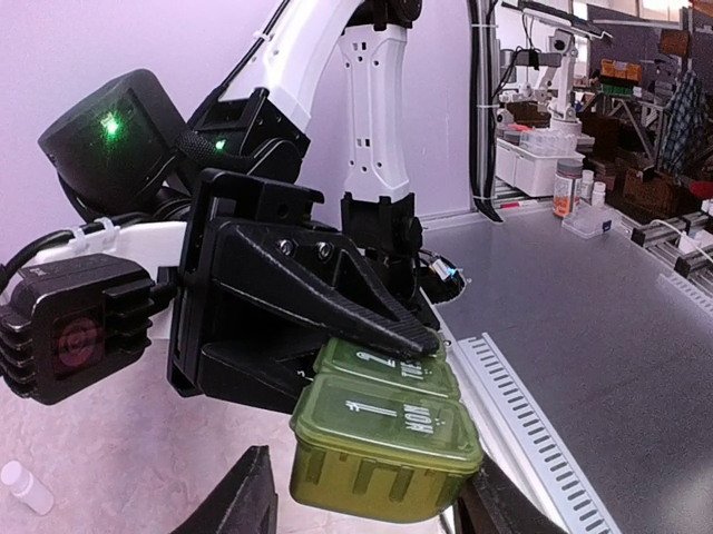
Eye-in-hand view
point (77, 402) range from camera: 0.387 m.
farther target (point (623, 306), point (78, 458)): Point (623, 306).
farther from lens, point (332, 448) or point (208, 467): Point (208, 467).
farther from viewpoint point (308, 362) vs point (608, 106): Point (608, 106).
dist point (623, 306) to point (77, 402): 0.727 m.
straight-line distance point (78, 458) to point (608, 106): 4.432 m.
